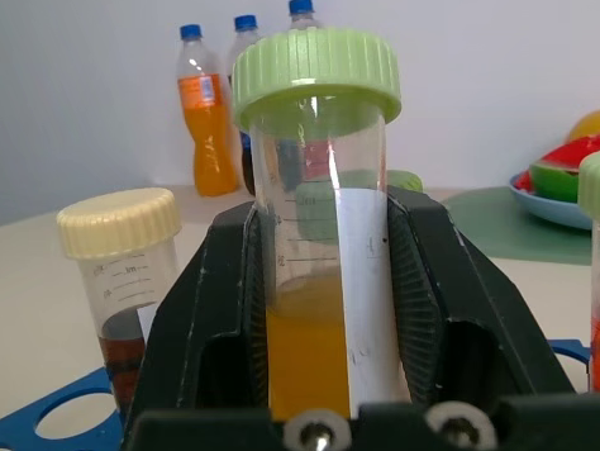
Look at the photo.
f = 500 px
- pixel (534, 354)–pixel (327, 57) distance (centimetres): 5.2
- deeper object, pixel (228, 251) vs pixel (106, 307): pixel (106, 307)
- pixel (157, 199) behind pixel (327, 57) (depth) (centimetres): 6.2
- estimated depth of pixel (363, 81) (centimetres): 8.0
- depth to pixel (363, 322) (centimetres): 8.3
